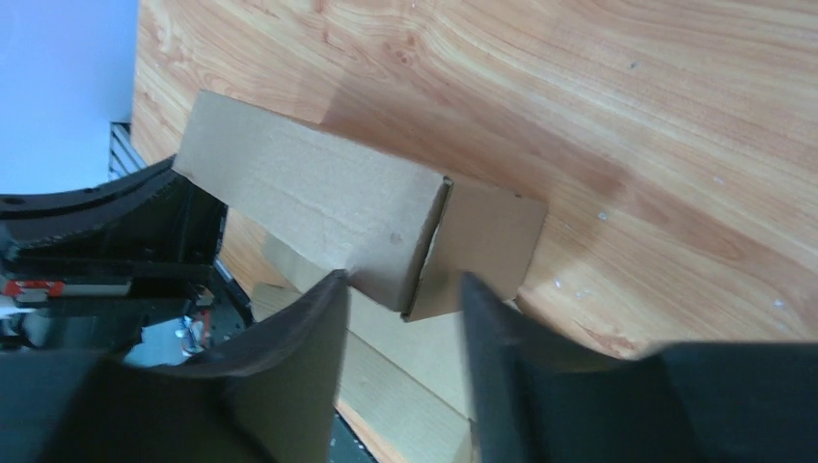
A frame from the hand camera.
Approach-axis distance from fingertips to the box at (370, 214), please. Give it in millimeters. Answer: approximately 11 millimeters
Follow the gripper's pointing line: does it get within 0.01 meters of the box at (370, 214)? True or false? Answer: false
